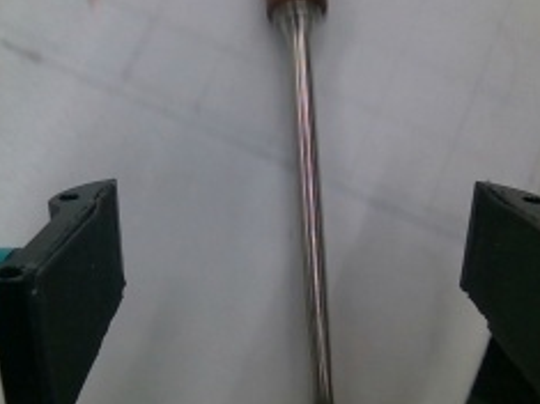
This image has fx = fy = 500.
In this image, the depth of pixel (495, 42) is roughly 14.8 centimeters.
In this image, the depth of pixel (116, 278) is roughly 9.5 centimeters.
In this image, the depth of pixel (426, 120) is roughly 14.5 centimeters.
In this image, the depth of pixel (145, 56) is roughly 14.6 centimeters.
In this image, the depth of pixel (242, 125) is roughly 14.3 centimeters.
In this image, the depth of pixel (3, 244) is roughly 13.7 centimeters.
